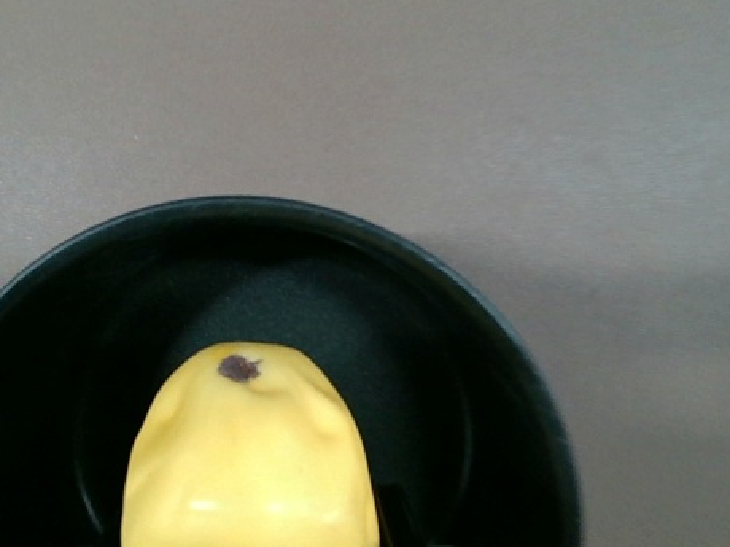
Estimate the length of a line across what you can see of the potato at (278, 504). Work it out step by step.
True size ≈ 4.6 cm
Endpoints: (123, 504), (376, 504)
Size in pixels = 376 - 123 = 253 px
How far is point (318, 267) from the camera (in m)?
0.230
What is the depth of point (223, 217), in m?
0.149
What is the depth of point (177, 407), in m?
0.116
